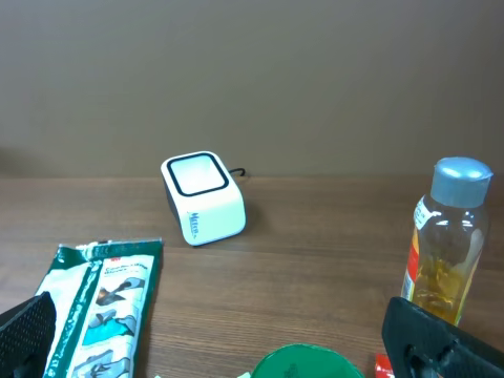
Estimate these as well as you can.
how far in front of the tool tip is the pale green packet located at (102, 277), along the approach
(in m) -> 0.237 m
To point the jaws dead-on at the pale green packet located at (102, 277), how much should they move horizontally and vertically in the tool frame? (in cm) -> left: 13.5 cm / down: 18.2 cm
